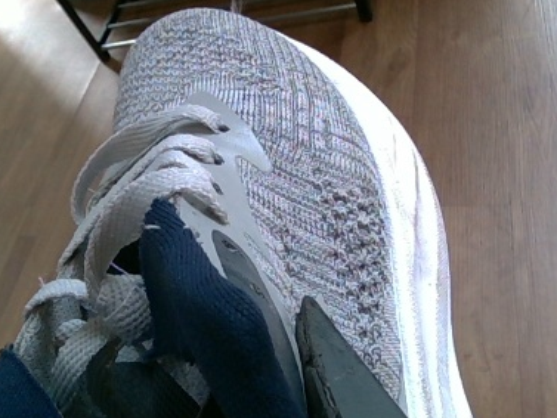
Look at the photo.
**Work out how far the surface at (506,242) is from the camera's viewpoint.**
64.6 cm

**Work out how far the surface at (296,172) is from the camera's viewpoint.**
13.7 cm

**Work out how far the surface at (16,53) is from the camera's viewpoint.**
126.3 cm

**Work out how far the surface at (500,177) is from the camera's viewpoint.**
68.8 cm

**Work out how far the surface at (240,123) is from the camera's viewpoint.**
14.3 cm

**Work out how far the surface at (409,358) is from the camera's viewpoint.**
12.3 cm

